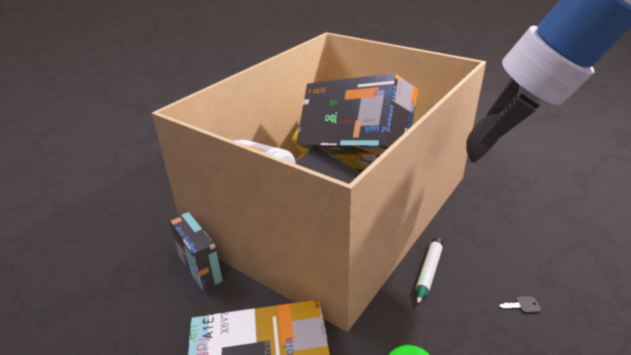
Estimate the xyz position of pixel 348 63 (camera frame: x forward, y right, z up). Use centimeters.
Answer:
(83.0, 6.3, 21.4)

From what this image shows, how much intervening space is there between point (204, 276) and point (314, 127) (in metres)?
0.27

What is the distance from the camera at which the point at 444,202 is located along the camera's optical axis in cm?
75.0

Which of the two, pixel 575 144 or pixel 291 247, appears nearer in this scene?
pixel 291 247

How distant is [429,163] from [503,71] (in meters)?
0.77

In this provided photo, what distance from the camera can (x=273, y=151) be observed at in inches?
22.83

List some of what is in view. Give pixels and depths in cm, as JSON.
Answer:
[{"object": "key", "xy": [524, 305], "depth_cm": 56.8}, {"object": "box", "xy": [196, 251], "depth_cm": 56.8}, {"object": "marker", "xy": [429, 268], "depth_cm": 60.6}]

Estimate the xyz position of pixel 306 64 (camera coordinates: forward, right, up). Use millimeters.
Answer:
(804, -16, 206)

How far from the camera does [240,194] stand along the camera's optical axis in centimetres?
53.7

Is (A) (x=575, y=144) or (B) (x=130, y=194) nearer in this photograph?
(B) (x=130, y=194)

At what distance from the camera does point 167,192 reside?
79.7cm

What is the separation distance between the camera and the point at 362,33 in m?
1.55

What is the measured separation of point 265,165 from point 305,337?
20.1 cm

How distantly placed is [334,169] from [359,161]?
10.1 centimetres

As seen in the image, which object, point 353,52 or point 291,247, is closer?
point 291,247

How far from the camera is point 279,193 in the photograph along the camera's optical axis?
1.608 feet

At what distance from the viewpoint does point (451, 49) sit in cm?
138.7

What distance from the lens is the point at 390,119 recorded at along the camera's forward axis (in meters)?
0.60
